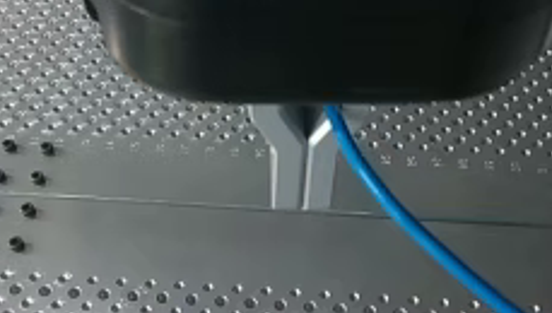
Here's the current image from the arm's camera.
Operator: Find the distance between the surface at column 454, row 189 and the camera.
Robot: The depth is 56.3 cm.
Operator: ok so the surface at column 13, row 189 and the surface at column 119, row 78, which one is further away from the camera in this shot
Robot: Farther: the surface at column 119, row 78
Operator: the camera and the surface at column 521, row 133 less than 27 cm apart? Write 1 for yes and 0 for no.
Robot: 0
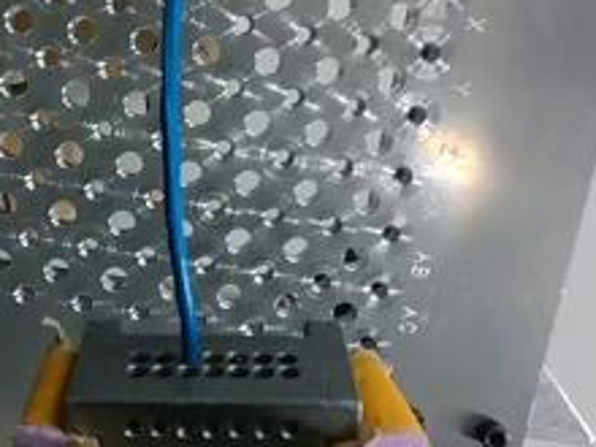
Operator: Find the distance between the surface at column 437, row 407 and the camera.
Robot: The depth is 29.4 cm.
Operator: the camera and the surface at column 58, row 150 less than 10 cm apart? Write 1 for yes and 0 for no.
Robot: 0
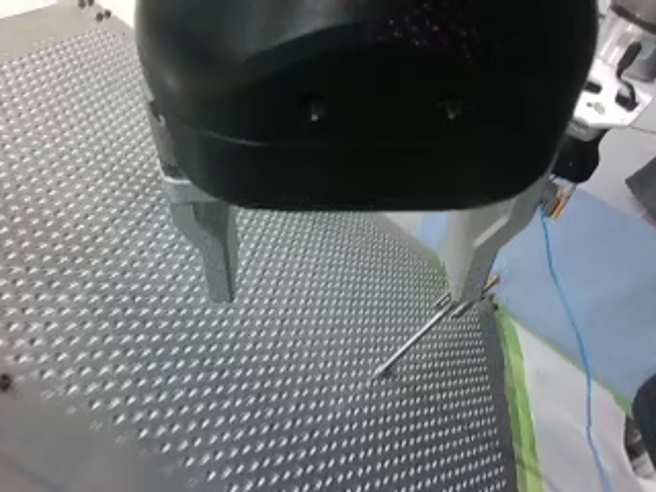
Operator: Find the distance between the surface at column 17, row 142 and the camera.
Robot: The depth is 58.9 cm.
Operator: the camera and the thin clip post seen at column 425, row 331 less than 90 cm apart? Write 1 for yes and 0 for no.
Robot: 1
